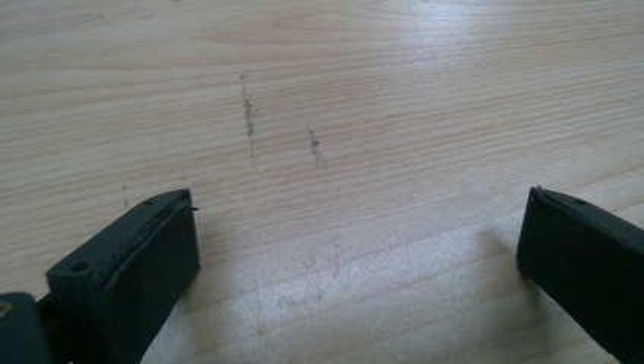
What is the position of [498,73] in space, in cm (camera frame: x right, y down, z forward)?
(6.8, -4.2, 12.7)

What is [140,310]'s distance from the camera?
0.204 ft

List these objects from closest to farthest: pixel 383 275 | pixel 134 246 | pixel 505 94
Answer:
pixel 134 246
pixel 383 275
pixel 505 94

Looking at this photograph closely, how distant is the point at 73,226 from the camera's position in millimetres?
101

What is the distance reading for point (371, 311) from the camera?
0.09 metres

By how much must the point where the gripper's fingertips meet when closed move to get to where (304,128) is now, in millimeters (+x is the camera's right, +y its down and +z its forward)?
(-16, -27, 3)

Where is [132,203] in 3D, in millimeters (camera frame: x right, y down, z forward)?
(-60, 7, 104)

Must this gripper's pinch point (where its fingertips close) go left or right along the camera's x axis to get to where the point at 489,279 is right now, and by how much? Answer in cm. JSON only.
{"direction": "right", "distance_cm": 3.8}

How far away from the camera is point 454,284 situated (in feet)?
0.30

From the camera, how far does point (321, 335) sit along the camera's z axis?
8.6cm

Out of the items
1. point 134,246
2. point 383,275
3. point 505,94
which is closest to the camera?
point 134,246

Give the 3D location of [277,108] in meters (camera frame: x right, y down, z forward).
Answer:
(-0.016, -0.027, 0.120)

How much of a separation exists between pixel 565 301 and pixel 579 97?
86 mm

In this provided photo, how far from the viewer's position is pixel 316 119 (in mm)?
118

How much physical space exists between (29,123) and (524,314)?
0.567ft

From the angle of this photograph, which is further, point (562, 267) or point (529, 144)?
point (529, 144)

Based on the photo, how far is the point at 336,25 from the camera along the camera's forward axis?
0.459ft

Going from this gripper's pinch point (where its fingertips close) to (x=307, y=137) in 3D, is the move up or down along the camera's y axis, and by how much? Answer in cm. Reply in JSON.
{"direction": "up", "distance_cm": 2.3}

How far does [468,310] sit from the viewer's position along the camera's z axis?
0.292 ft

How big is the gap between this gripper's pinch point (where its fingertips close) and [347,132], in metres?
0.03

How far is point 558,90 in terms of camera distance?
12.3 centimetres

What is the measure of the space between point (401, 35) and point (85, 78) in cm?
12.7

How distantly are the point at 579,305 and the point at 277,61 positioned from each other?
0.12 meters

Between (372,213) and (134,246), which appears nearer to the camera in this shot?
(134,246)

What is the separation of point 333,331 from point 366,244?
2.6cm

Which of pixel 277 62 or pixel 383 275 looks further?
pixel 277 62

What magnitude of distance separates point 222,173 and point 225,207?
12 millimetres
